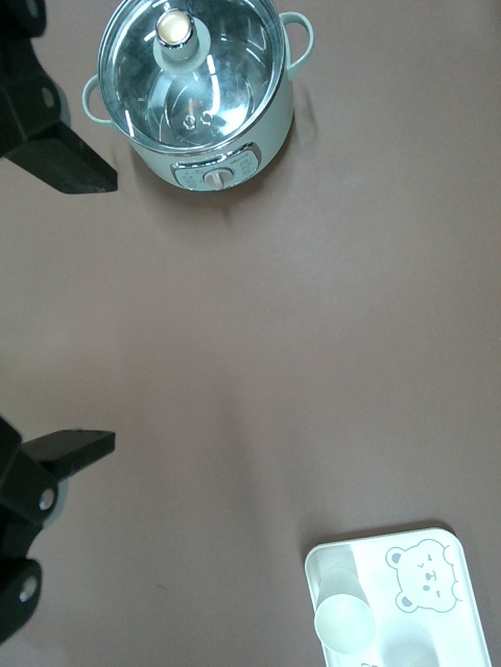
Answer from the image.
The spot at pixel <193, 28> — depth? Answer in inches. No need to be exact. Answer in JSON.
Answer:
{"result_in": 18}
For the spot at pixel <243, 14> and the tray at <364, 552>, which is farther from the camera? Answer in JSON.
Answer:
{"result": "tray at <364, 552>"}
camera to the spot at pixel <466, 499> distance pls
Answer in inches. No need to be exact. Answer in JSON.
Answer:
{"result_in": 22}
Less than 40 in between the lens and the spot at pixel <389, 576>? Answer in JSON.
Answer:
{"result": true}
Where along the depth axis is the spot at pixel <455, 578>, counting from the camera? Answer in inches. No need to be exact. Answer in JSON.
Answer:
{"result_in": 22}
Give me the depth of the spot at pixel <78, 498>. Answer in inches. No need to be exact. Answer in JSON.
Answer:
{"result_in": 26}
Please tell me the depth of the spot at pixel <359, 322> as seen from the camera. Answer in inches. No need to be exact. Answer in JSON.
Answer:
{"result_in": 23}
